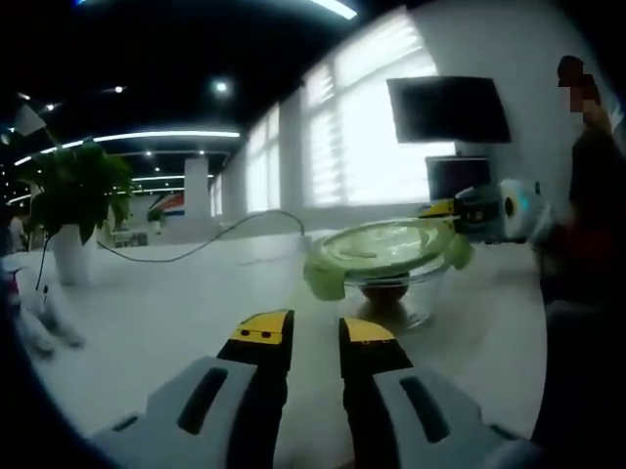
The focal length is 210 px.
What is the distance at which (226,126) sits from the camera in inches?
146.60

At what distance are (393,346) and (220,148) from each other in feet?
18.232

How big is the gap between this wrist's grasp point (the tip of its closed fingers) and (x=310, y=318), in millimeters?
113

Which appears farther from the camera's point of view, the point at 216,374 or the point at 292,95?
the point at 292,95

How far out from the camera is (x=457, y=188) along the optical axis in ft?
2.703

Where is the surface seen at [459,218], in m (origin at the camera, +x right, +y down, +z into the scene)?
(0.191, -0.011, 0.238)

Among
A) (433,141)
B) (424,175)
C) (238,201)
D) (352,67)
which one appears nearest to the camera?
(433,141)

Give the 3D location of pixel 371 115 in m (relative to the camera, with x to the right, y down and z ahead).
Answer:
(0.436, -0.951, 1.561)

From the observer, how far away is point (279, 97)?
2.929 m

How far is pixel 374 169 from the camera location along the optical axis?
1600 millimetres

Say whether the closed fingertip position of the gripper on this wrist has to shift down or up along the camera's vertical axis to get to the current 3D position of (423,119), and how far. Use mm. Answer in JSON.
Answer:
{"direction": "up", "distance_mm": 556}

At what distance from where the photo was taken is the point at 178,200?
4685mm

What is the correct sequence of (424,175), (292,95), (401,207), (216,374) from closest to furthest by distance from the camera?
(216,374) < (424,175) < (401,207) < (292,95)

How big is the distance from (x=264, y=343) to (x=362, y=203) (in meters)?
1.718

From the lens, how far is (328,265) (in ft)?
0.588

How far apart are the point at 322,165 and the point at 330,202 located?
1.387 feet

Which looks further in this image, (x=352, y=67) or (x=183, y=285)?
(x=352, y=67)

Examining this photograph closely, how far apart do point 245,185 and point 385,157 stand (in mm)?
3427

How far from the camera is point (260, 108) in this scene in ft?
11.359

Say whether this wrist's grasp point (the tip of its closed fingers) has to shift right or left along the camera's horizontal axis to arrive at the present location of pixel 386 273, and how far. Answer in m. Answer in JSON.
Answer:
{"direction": "right", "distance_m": 0.057}

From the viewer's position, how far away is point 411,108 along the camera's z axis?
81.1 cm

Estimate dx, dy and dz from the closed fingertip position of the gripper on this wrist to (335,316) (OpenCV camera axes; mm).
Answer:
(20, 54, 101)

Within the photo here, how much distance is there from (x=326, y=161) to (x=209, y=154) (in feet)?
14.360

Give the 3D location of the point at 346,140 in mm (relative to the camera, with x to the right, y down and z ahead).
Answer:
(249, -817, 1831)

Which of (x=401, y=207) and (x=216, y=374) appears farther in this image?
(x=401, y=207)

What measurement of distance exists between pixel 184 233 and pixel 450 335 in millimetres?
2776

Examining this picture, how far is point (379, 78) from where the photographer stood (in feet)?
4.675
